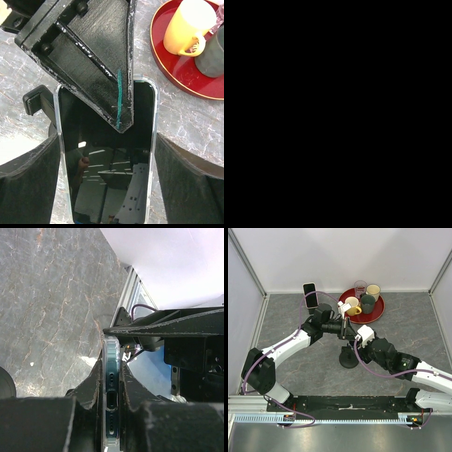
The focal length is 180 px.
| jaw tip to the phone at pixel (103,187) distance | 5.0 cm. |
